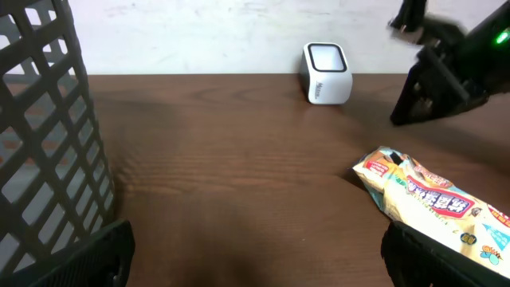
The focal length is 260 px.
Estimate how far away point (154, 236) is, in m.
0.294
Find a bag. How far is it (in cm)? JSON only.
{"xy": [430, 198], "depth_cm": 31.8}
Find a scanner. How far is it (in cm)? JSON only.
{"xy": [327, 72], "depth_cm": 49.1}
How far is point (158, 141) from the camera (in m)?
0.411
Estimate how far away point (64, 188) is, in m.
0.190
